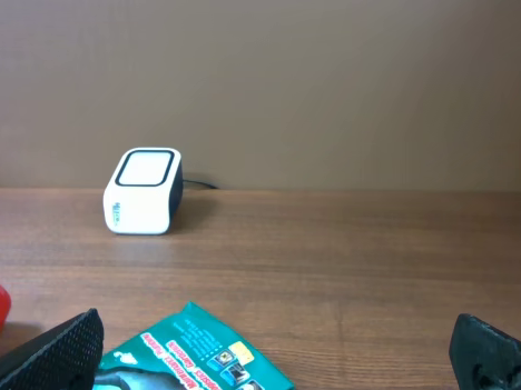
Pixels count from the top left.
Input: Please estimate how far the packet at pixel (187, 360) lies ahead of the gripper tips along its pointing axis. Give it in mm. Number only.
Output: 132
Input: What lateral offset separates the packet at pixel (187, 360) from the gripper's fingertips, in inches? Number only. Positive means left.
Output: 2.8
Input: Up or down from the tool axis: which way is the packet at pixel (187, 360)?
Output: down
